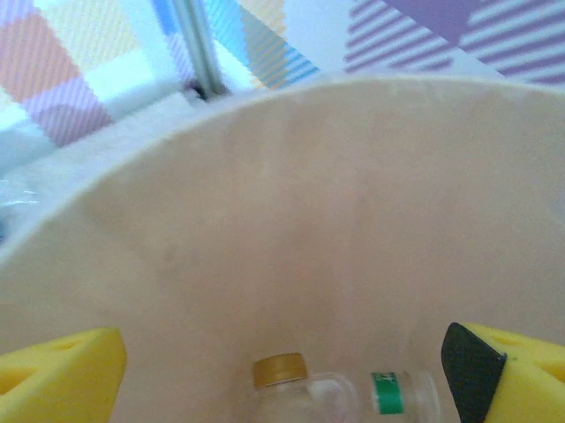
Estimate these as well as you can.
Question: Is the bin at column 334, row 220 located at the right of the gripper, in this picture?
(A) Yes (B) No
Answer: (A) Yes

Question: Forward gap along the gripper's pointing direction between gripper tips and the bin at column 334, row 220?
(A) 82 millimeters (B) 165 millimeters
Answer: (A) 82 millimeters

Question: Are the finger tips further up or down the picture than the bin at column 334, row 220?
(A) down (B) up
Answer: (A) down

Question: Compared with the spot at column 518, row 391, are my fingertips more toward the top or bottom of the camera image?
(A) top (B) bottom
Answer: (A) top

